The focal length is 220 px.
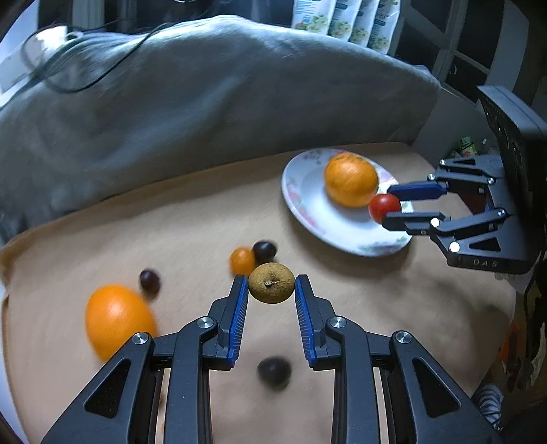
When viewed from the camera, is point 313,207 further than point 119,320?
Yes

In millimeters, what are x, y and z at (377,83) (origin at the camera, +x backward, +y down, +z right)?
(-260, -214, 161)

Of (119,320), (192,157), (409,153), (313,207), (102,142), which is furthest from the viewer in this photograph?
(409,153)

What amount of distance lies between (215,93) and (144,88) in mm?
73

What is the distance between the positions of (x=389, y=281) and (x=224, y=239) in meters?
0.187

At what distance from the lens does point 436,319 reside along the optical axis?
0.597 feet

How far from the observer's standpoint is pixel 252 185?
272 millimetres

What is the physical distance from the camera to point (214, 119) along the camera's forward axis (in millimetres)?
204

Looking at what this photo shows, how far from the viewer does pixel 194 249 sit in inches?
8.35

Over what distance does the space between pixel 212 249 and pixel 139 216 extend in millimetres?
102

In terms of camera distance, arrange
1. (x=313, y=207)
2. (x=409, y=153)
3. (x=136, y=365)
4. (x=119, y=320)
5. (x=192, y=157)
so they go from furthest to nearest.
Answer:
1. (x=409, y=153)
2. (x=313, y=207)
3. (x=192, y=157)
4. (x=119, y=320)
5. (x=136, y=365)

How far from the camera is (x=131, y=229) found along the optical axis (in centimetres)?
21.2

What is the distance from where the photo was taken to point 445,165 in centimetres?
15.6

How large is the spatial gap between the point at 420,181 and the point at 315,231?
0.374ft

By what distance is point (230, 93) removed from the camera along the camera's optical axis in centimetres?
19.1

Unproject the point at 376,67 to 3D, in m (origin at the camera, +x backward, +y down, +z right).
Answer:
(-0.235, -0.227, 0.151)

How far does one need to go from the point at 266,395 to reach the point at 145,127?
0.889ft

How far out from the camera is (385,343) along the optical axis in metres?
0.063

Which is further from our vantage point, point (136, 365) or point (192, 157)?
point (192, 157)

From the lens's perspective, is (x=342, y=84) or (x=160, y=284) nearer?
(x=160, y=284)

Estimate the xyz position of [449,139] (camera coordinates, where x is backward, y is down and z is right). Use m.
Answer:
(-0.499, -0.270, 0.573)

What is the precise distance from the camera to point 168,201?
24.1 centimetres

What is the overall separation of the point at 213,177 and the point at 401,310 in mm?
269
